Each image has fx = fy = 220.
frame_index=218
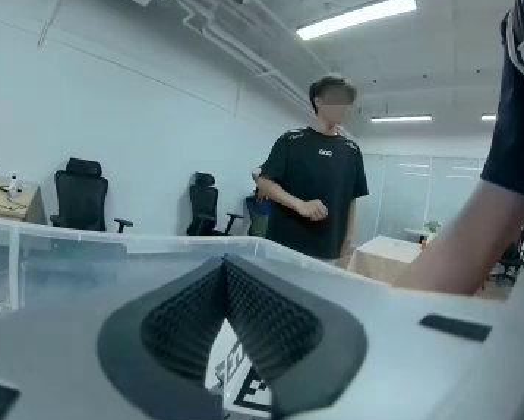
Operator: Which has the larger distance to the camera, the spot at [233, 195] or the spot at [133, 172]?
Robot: the spot at [233, 195]
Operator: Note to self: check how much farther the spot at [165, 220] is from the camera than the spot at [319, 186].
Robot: 5 feet
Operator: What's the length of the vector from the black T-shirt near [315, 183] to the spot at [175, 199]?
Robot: 7 feet
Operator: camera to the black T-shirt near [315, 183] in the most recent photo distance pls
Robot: 3 feet
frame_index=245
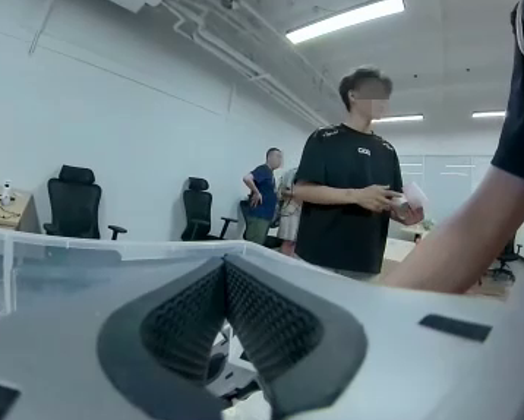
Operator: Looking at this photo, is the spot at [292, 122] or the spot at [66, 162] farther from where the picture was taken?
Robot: the spot at [292, 122]
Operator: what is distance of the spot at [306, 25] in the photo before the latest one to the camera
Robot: 6 feet
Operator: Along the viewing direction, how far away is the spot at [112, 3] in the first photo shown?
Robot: 4 feet
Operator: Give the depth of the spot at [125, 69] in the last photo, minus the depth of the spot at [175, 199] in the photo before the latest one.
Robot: -3 feet
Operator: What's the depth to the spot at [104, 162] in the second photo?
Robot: 6 feet
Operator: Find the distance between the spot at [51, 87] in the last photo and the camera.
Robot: 4 feet
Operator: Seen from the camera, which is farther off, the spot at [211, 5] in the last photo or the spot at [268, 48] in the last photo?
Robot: the spot at [268, 48] in the last photo
